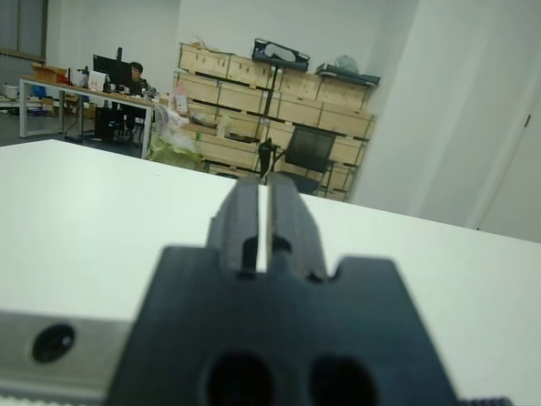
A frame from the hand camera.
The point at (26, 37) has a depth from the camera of 3.81 metres.
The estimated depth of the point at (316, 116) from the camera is 2.79 metres.
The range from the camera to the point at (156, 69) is 4.16 metres.
